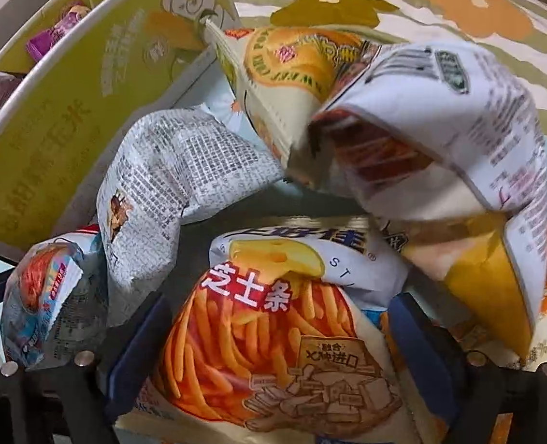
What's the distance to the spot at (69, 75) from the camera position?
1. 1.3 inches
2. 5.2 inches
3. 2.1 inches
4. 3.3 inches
2.
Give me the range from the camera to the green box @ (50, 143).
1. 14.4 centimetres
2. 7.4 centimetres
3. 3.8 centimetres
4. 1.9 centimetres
1.
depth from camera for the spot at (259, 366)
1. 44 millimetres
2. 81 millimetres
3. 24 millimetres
2.
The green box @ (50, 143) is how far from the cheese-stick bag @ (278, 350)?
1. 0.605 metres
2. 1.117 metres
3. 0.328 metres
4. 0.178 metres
4.
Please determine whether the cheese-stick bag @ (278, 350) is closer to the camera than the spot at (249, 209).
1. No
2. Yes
2.
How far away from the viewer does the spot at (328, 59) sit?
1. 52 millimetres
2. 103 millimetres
2.
